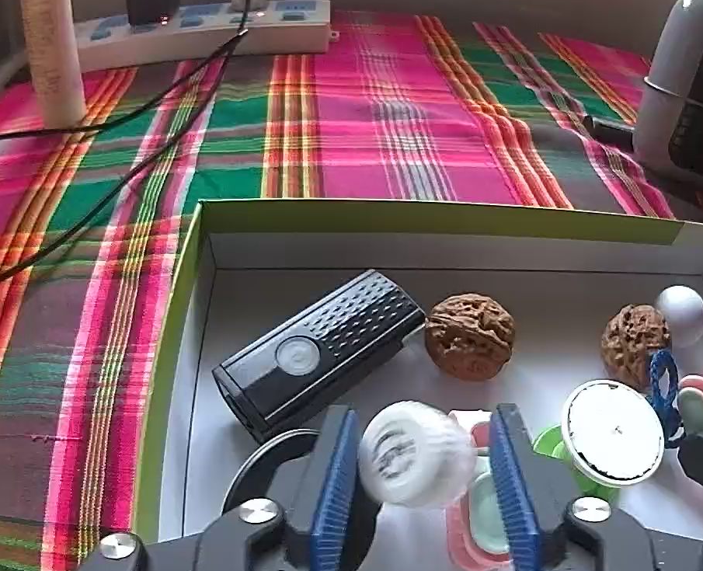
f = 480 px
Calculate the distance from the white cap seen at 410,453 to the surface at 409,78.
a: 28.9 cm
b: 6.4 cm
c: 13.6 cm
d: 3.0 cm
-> a
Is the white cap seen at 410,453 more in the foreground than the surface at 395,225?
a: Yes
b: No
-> a
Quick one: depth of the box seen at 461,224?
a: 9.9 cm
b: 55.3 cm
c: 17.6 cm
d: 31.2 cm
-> c
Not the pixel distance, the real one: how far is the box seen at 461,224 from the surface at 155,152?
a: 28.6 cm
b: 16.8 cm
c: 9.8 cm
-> b
